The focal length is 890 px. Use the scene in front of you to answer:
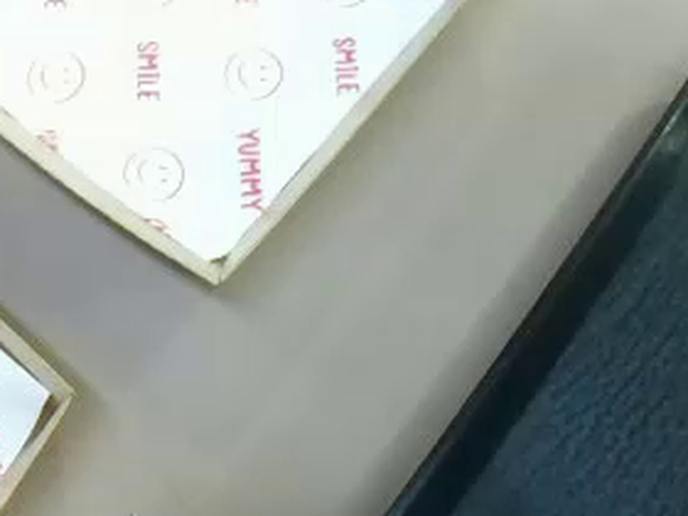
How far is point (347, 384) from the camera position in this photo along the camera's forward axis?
25.4 cm

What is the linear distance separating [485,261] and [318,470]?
0.260 feet

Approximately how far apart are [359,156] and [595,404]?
4.04 inches

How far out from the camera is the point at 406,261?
0.865 ft

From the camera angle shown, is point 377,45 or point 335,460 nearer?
point 335,460

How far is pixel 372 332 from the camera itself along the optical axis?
258 millimetres

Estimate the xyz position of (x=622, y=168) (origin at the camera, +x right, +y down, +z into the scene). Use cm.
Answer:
(8.9, -3.0, 27.7)

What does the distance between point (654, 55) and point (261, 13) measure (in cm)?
13.3

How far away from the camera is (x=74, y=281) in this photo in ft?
0.83

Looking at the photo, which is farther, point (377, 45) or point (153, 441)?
point (377, 45)

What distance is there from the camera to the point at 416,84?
0.910 ft

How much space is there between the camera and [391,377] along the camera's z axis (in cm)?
25.5

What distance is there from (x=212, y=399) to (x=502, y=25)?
0.15 meters

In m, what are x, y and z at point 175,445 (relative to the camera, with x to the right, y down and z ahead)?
(-0.048, 0.053, 0.246)

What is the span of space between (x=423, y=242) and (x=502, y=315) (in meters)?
0.03

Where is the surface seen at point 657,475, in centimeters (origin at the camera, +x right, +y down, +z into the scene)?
(9.4, 6.5, 25.1)

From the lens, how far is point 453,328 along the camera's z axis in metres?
0.26

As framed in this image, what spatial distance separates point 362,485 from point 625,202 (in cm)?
11.1

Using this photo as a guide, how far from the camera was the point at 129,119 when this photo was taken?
26.6 centimetres

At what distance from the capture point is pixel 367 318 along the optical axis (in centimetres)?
25.9
